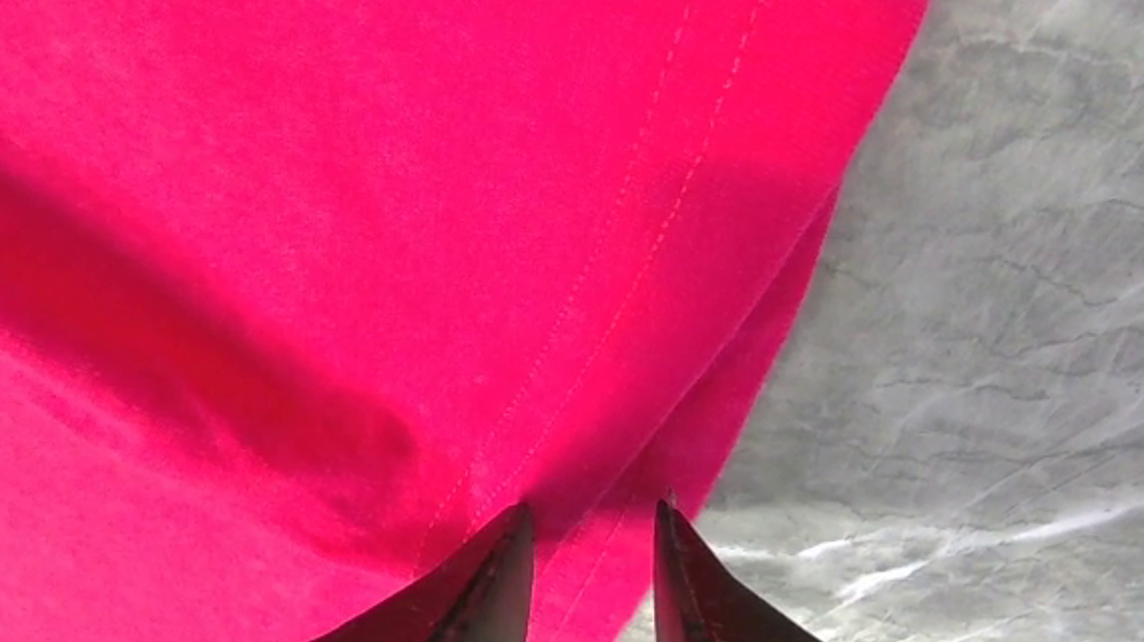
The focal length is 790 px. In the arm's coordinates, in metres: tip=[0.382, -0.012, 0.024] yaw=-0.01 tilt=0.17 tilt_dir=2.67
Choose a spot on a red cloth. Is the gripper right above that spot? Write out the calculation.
Red cloth: pixel (358, 249)
Where the gripper would land: (594, 501)
Error right in the picture ≈ -0.035 m
Error up in the picture ≈ 0.054 m
Picture right, in the arm's axes = (cos(yaw), sin(yaw)) = (cos(-0.01), sin(-0.01)) = (1.000, -0.010)
Picture up, in the arm's axes = (-sin(yaw), cos(yaw)) = (0.010, 1.000)
Move = error right × picture right + error up × picture up = -0.035 × (1.000, -0.010) + 0.054 × (0.010, 1.000) = (-0.034, 0.054) m
Goal = tip + move = (0.382, -0.012) + (-0.034, 0.054) = (0.348, 0.042) m
Length of the move = √((-0.034)² + 0.054²) = 0.064 m
Lined up (within 0.02 m)? 0.064 ≥ 0.02, so no
